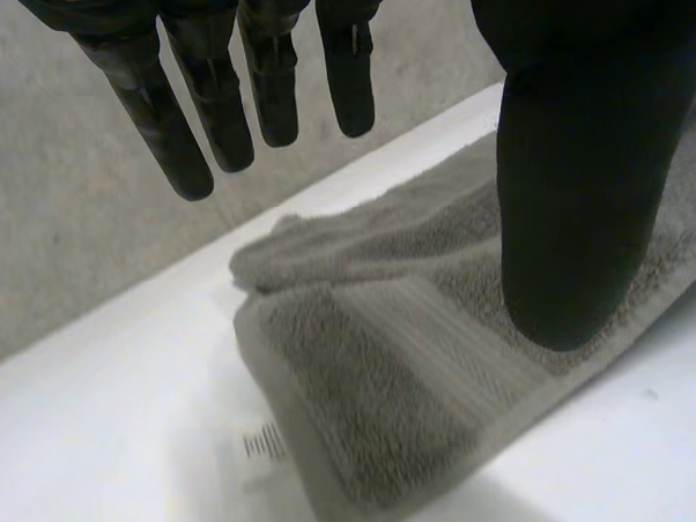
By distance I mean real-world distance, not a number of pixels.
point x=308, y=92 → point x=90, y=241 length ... 39.3 centimetres
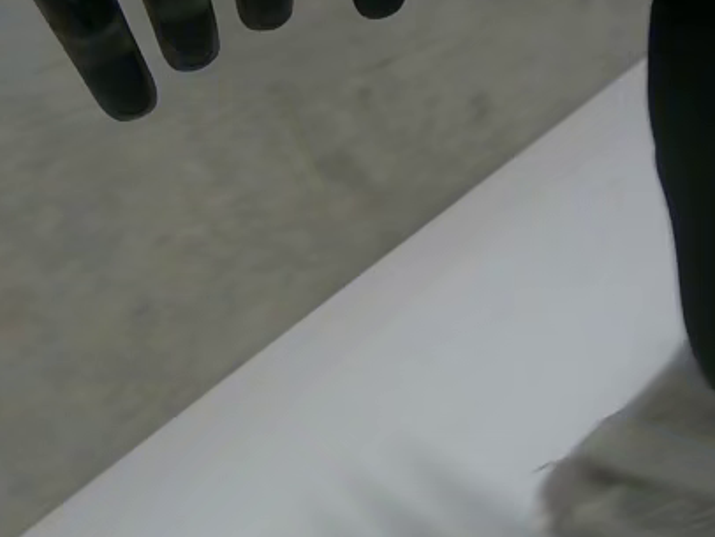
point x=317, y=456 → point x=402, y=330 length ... 13.5 centimetres
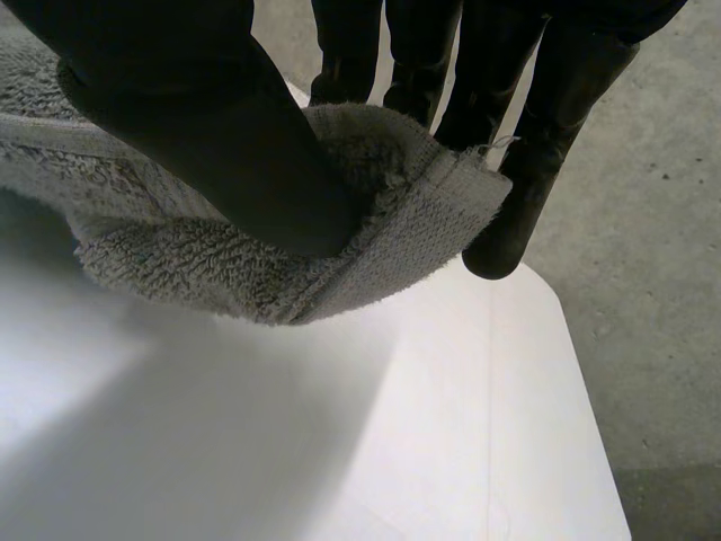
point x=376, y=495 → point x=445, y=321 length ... 18.5 centimetres
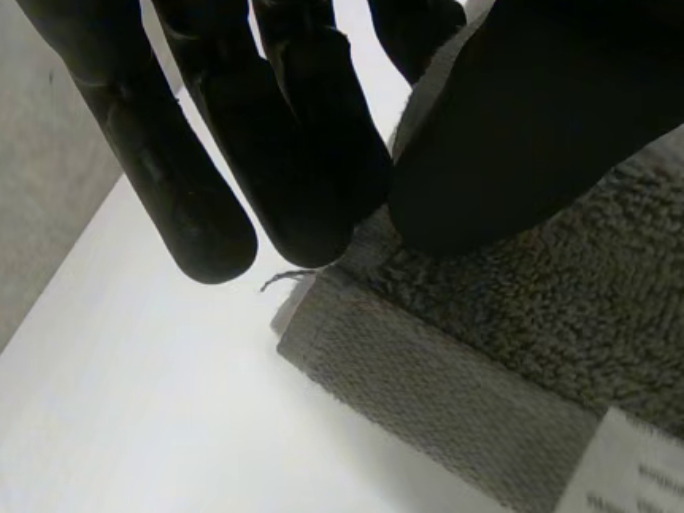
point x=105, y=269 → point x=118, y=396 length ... 16.6 centimetres
